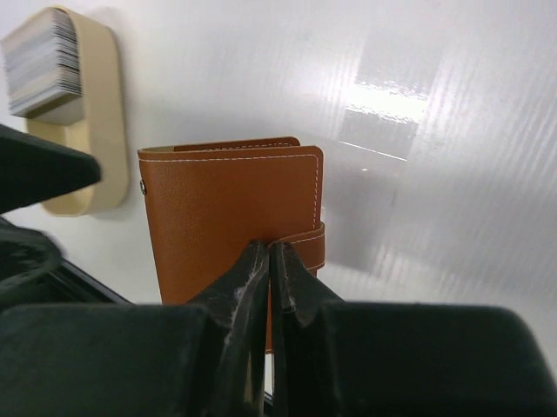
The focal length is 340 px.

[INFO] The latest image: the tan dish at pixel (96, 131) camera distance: 29.9 cm
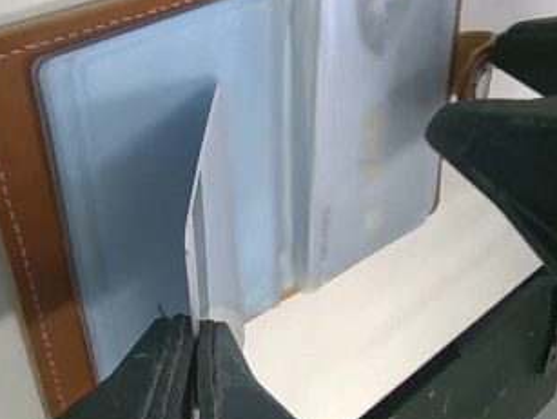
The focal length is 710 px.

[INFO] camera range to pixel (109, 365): 17.5 cm
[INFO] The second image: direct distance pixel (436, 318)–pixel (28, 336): 20.5 cm
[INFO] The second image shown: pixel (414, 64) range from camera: 21.4 cm
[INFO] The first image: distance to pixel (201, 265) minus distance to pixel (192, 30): -13.1 cm
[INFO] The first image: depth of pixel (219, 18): 27.0 cm
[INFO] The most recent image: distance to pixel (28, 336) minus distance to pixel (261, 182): -3.3 cm
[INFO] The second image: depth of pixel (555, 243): 18.5 cm
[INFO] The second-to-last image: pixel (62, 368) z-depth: 3.0 cm
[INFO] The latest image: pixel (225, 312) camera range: 19.1 cm
